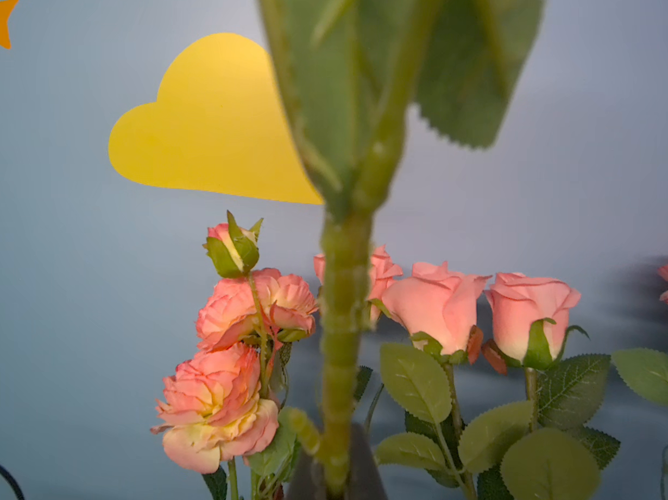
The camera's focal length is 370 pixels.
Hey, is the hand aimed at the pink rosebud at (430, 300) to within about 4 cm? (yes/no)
No

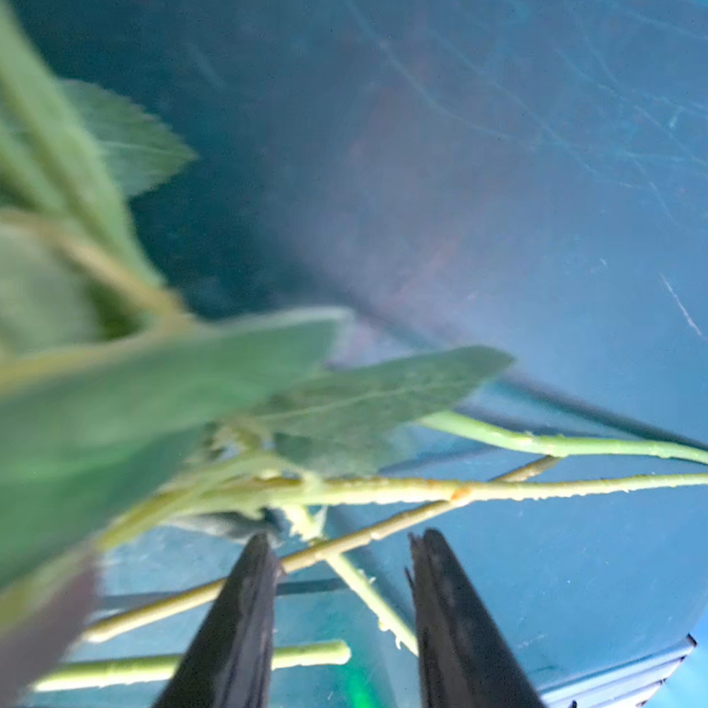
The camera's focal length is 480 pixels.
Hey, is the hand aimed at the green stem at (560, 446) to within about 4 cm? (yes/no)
No

